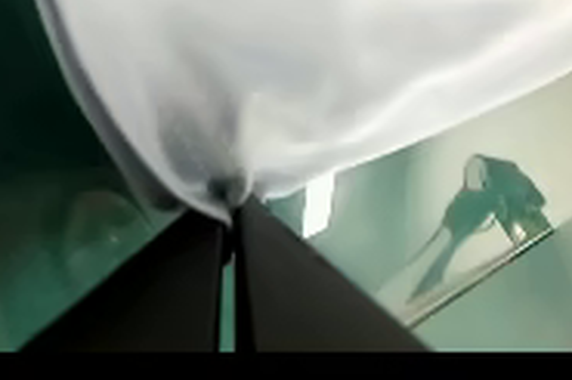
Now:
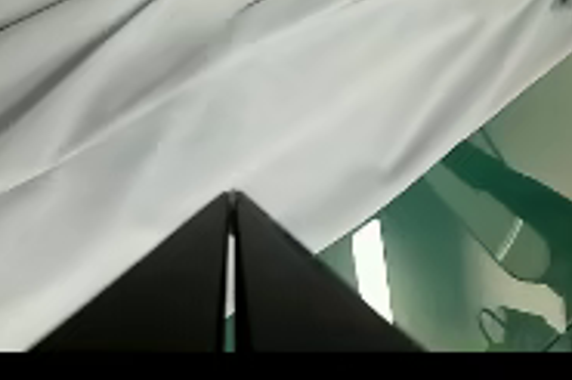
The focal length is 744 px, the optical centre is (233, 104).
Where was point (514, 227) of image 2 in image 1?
out of view
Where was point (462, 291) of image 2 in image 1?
out of view
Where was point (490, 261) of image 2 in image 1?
out of view
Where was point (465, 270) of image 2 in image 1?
out of view
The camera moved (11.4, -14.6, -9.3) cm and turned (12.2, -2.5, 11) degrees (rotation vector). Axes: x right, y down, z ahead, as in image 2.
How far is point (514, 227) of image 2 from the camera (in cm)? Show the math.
In image 1: out of view, so can't triangulate
Depth by eye ≈ 47.6 cm
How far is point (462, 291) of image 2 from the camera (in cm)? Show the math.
In image 1: out of view, so can't triangulate
Depth by eye ≈ 45.3 cm
